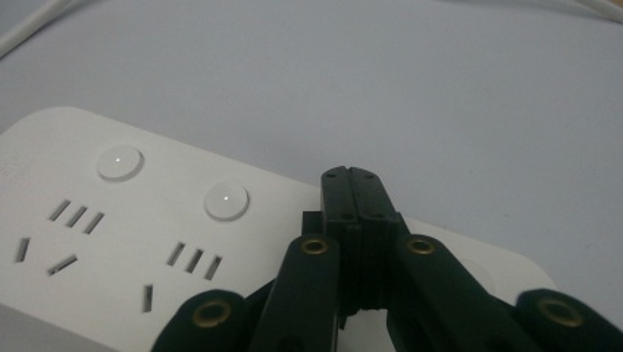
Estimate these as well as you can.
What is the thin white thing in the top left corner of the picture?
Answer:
a white cable
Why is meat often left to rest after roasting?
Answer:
Resting lets the juices settle so that fewer run out when the meat is cut.
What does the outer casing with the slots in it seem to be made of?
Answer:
It seems to be made of smooth white plastic.
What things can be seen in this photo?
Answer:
power strip, white cables, black gripper, pale surface
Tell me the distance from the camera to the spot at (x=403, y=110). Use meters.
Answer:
0.185 metres
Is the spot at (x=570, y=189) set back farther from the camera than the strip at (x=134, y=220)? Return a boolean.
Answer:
true
